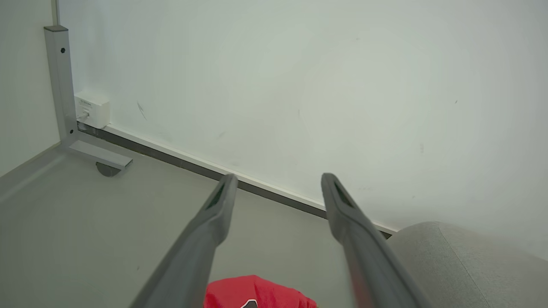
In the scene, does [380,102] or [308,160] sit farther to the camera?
[308,160]

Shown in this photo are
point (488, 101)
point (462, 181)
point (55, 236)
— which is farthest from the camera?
point (462, 181)

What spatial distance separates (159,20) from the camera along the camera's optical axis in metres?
0.524

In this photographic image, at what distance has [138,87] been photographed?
0.624m

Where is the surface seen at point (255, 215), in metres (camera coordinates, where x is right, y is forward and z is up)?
(-0.071, 0.754, -0.189)

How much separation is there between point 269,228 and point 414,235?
0.439 meters

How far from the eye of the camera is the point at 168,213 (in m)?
0.620

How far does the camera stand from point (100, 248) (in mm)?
478

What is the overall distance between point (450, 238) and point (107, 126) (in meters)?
1.068

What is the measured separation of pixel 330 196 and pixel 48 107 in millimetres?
715

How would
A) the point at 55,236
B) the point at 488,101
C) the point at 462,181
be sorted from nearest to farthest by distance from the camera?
the point at 55,236 < the point at 488,101 < the point at 462,181

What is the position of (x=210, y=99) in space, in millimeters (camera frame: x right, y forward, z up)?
(-197, 634, 195)

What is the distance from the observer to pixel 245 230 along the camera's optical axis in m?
0.686

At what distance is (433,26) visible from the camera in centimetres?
49.9

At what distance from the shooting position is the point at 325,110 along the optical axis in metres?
0.634

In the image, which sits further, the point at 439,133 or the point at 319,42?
the point at 439,133

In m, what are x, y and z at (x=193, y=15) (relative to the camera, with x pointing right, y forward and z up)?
(-0.206, 0.516, 0.374)

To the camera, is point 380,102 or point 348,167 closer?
point 380,102

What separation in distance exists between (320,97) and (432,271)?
1.732 ft

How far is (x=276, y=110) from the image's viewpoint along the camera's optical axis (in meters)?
0.642

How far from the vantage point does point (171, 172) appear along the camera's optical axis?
745 millimetres

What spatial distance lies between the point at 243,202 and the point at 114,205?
393 millimetres

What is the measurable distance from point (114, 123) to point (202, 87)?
35.4cm
